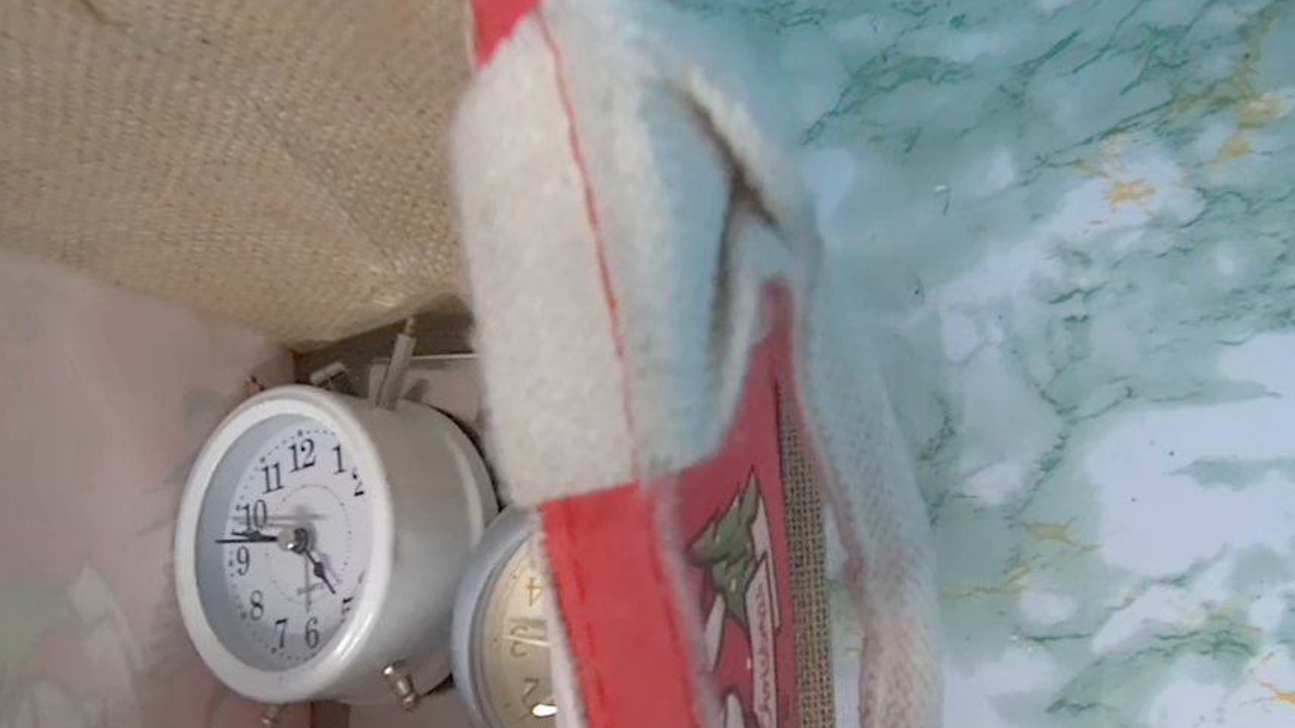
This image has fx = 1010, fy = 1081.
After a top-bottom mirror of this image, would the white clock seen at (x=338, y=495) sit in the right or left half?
Left.

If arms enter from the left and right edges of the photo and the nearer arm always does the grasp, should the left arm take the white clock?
Yes.

